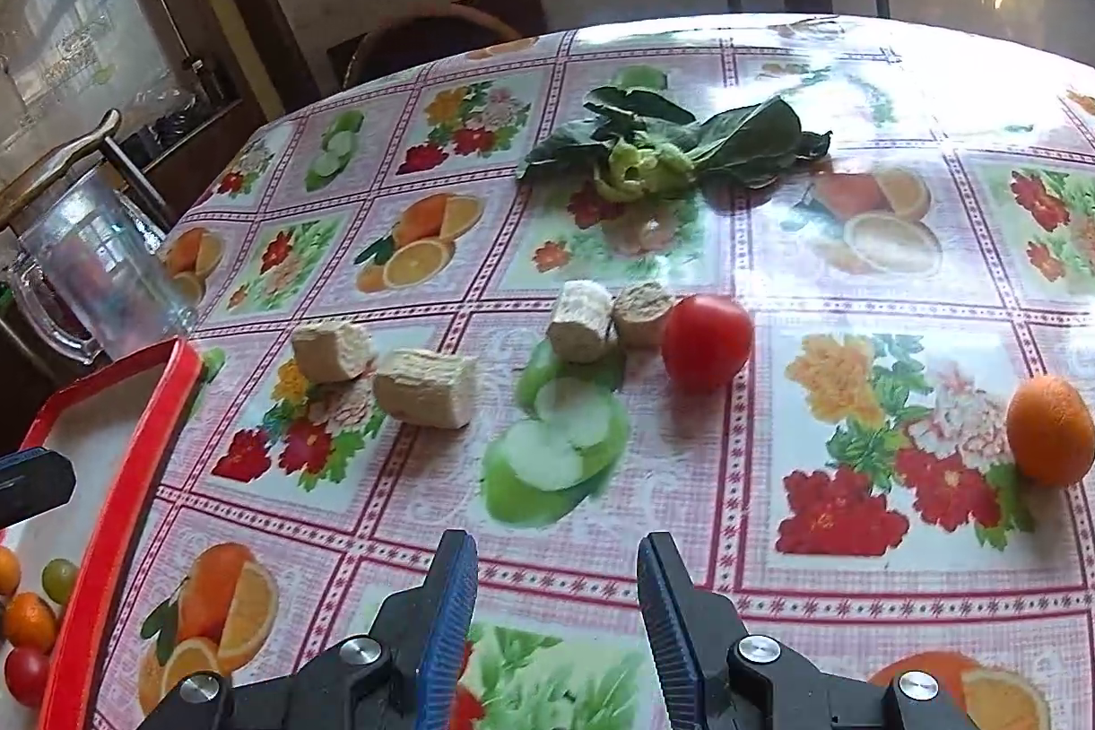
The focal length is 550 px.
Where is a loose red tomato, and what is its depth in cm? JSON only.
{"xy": [707, 342], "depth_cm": 17.4}
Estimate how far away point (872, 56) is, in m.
0.281
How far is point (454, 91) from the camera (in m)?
0.377
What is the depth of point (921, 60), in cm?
26.5
